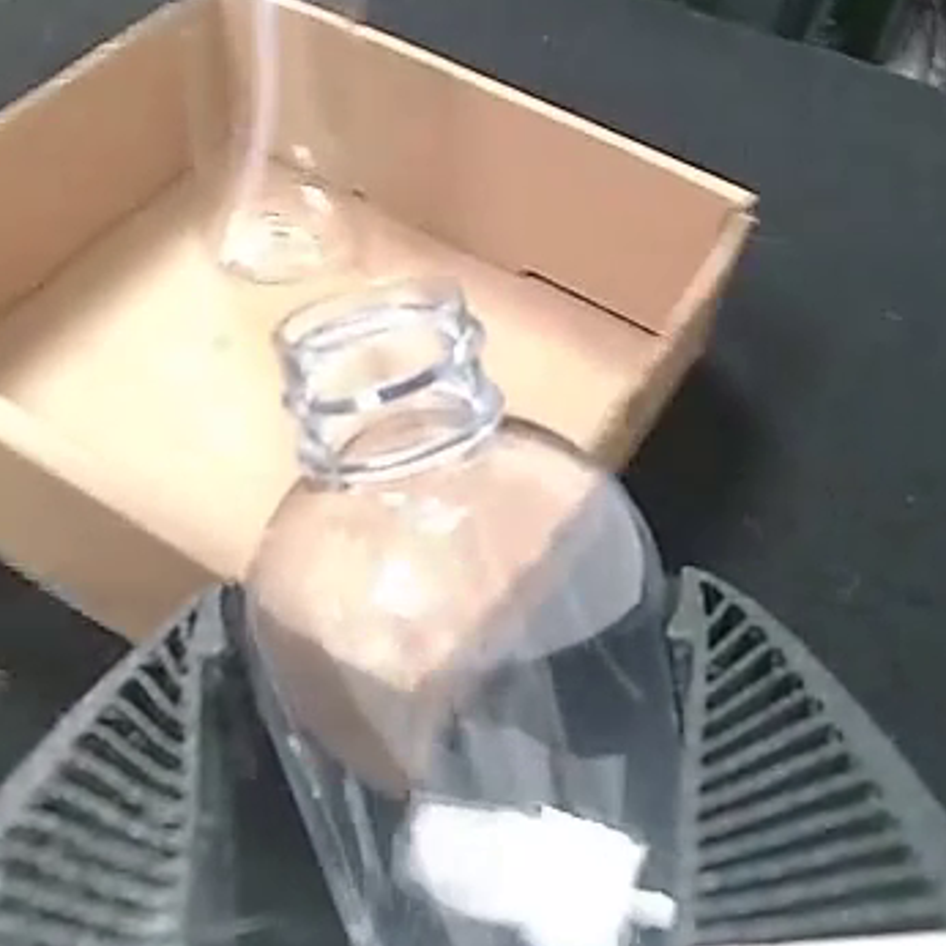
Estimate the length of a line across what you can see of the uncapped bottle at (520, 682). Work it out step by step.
Real span: about 3.9 cm
Edges: (264, 704), (667, 670)
Span in pixels = sqrt((667 - 264)^2 + (704 - 670)^2) = 404 px
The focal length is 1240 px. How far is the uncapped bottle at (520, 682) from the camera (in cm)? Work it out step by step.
Depth = focal length * real span / span in pixels = 1240 * 3.9 / 404 = 12.0 cm
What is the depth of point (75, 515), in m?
0.223
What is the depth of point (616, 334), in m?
0.324
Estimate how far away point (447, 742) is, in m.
0.112
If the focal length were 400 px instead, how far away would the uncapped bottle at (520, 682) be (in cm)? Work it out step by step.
Depth = focal length * real span / span in pixels = 400 * 3.9 / 404 = 3.9 cm
